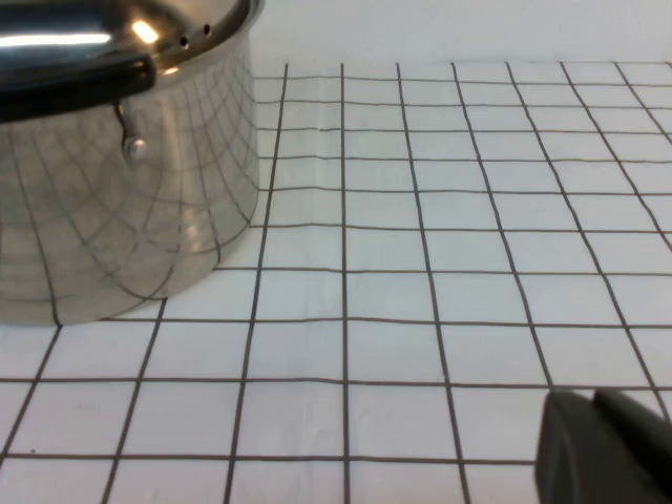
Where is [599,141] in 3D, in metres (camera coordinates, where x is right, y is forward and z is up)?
(0.194, 0.471, 0.091)

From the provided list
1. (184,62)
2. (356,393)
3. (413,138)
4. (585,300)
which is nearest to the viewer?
(184,62)

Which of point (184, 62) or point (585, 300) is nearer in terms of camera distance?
point (184, 62)

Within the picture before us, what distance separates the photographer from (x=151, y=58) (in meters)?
0.21

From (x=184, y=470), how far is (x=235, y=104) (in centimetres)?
16.6

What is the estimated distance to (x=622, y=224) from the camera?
397mm

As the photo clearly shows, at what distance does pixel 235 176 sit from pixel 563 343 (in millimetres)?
187

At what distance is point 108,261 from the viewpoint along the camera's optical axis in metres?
0.30

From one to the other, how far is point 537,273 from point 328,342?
0.426ft

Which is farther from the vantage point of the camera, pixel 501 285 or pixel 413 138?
pixel 413 138

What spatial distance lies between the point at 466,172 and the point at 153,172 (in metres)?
0.23

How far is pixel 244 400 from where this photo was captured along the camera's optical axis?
29.3 centimetres

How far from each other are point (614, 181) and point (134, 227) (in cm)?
31.5

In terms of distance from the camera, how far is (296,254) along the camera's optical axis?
1.214 ft

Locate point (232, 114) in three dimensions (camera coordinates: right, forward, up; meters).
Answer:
(-0.048, 0.302, 0.071)

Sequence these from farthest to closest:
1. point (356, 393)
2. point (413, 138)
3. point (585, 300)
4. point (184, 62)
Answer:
point (413, 138), point (585, 300), point (356, 393), point (184, 62)

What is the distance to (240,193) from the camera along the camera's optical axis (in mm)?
342

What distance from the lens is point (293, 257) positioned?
0.37m

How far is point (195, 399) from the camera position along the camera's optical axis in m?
0.29

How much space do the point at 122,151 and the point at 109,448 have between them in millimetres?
126

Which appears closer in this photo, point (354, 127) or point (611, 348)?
point (611, 348)

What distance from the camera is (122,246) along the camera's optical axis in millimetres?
300

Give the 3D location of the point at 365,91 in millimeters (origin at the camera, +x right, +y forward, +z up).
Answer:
(26, 522, 142)
